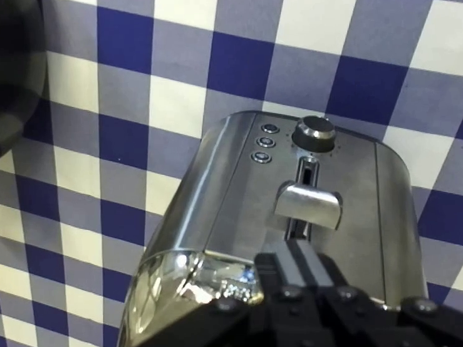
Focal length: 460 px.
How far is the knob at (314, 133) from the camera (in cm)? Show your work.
True size ~ 2.5 cm
Edges: (294, 131), (335, 136)
Apparent size = sqrt((335 - 294)**2 + (136 - 131)**2) = 41 px
Depth = focal length * true size / apparent size = 460 * 2.5 / 41 = 28.0 cm
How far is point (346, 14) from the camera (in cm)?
29.6
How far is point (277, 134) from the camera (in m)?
0.298
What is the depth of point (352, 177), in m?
0.268
